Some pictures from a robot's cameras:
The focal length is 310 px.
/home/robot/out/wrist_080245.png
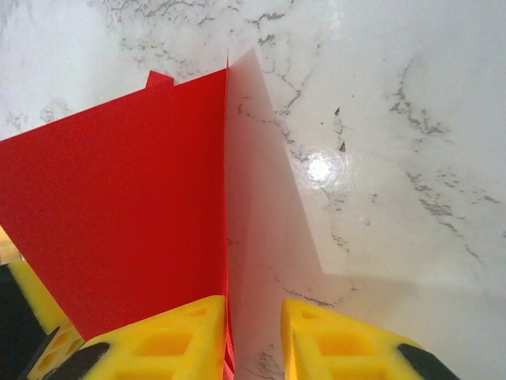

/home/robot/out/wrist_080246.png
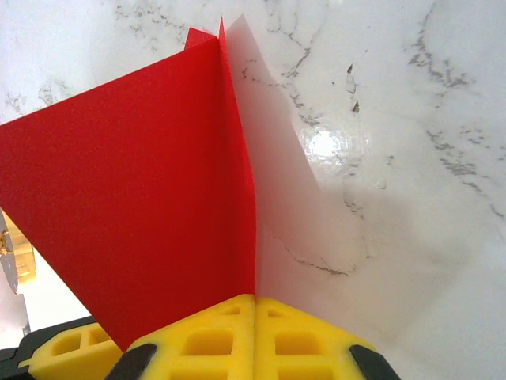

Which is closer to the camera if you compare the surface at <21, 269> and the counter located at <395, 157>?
counter located at <395, 157>
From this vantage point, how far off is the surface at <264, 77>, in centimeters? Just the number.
10.2
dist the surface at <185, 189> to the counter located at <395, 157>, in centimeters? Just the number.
6.4
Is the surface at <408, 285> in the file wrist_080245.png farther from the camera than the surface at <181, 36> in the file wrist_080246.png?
No
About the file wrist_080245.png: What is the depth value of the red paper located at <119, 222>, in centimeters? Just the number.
12.6
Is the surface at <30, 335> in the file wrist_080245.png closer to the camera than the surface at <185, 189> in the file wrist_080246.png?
No
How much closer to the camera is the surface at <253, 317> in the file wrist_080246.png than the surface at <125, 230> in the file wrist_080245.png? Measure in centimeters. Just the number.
5.1
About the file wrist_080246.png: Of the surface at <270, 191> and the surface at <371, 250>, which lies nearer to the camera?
surface at <371, 250>
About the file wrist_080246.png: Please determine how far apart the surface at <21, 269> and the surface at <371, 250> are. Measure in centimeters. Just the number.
47.5
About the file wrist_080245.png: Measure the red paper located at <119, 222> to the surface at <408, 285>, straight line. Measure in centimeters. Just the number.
10.6
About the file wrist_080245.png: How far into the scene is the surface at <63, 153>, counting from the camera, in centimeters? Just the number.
11.9
